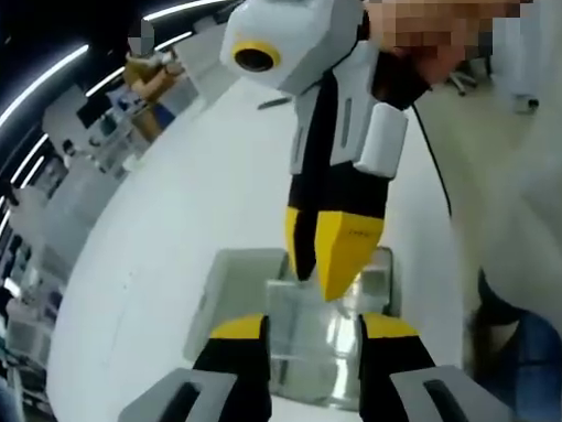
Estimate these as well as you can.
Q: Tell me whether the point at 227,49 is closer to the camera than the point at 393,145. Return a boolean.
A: False
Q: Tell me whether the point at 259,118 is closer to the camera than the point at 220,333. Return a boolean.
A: False
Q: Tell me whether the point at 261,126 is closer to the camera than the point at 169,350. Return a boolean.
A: False
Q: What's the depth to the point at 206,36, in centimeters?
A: Approx. 95.1 cm.
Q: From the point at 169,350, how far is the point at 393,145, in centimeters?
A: Approx. 38.7 cm.
